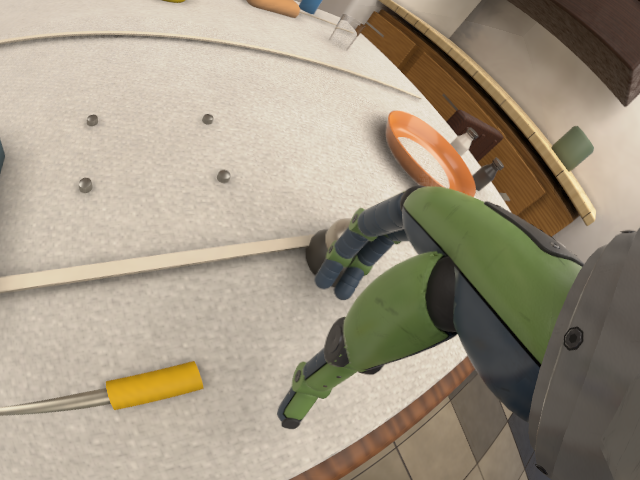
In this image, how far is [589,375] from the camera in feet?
0.090

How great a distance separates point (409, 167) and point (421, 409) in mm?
319

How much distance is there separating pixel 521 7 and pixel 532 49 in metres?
0.345

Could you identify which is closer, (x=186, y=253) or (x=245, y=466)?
(x=245, y=466)

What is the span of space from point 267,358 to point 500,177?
1.344 m

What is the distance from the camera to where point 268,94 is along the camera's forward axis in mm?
374

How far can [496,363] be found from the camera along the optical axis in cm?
5.2

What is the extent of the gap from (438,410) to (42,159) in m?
1.547

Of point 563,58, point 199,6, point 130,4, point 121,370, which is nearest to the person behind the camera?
point 121,370

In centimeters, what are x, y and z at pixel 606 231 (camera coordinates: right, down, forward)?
(196.5, -5.8, 139.5)

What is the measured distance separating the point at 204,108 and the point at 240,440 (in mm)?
320

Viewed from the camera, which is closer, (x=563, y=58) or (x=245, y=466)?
(x=245, y=466)

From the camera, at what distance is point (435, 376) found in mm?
256

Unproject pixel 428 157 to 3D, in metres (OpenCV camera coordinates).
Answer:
(0.201, -0.153, 0.517)

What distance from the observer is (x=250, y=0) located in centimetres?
58.1

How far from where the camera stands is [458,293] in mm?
68

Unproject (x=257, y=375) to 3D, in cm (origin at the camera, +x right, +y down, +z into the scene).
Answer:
(-4.2, 9.1, 18.6)

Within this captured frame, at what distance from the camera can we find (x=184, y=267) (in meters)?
0.201

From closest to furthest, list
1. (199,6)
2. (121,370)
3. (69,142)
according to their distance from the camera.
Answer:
(121,370) < (69,142) < (199,6)

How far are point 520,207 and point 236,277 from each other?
1.309 meters

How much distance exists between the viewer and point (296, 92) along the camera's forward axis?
1.354 feet

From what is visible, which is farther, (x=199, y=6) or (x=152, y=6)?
(x=199, y=6)

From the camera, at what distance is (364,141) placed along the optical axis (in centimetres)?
42.4
